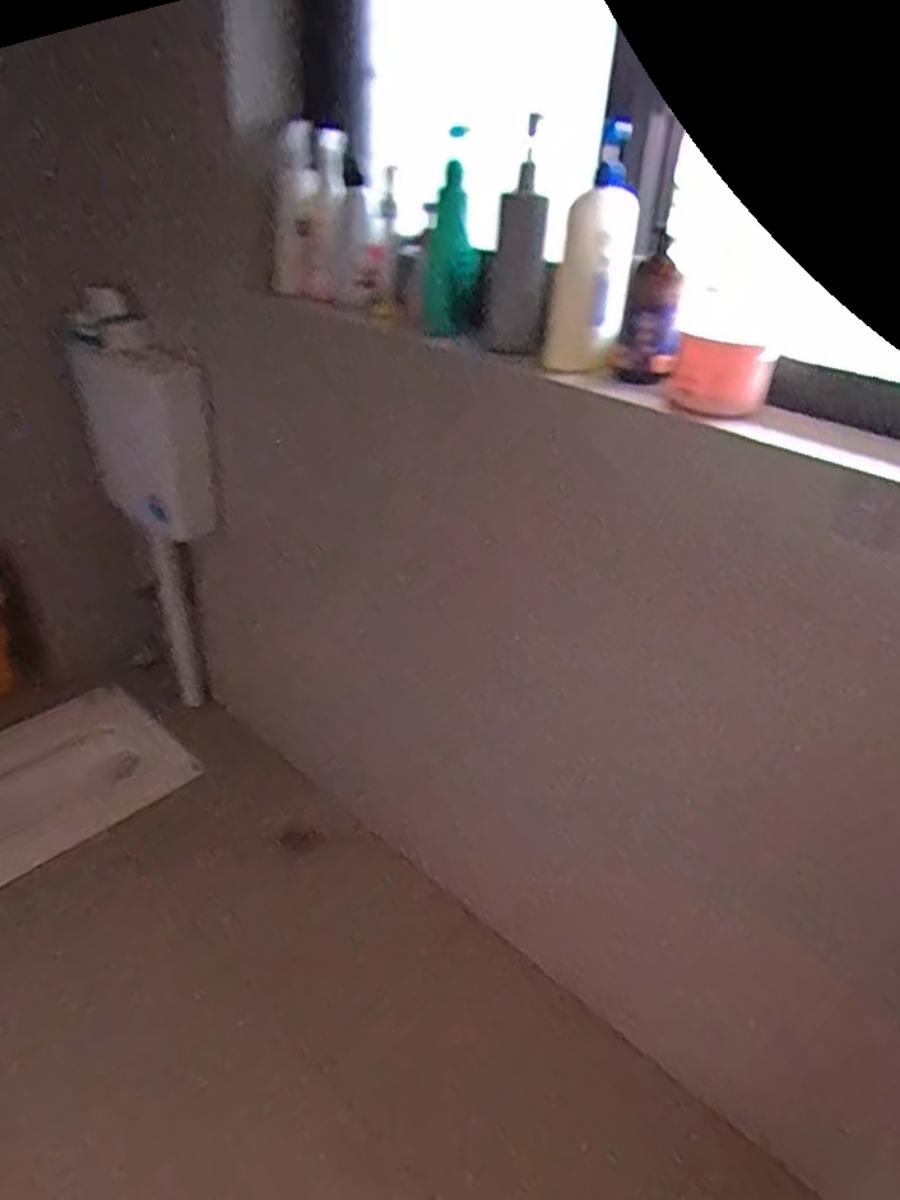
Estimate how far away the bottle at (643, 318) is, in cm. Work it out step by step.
Opposite edges: (666, 252), (636, 384)
True size ~ 16.9 cm
Size in the image = sqrt((666 - 636)**2 + (384 - 252)**2) = 135 px
Focal length ~ 760 px
Depth = focal length * true size / size in the image = 760 * 16.9 / 135 = 95.1 cm
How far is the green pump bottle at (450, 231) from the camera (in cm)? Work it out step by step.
Opposite edges: (463, 123), (446, 339)
True size ~ 31.1 cm
Size in the image = sqrt((463 - 446)**2 + (339 - 123)**2) = 217 px
Depth = focal length * true size / size in the image = 760 * 31.1 / 217 = 108.9 cm
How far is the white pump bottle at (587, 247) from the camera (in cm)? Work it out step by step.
Opposite edges: (623, 119), (574, 374)
True size ~ 32.3 cm
Size in the image = sqrt((623 - 574)**2 + (374 - 119)**2) = 260 px
Depth = focal length * true size / size in the image = 760 * 32.3 / 260 = 94.4 cm
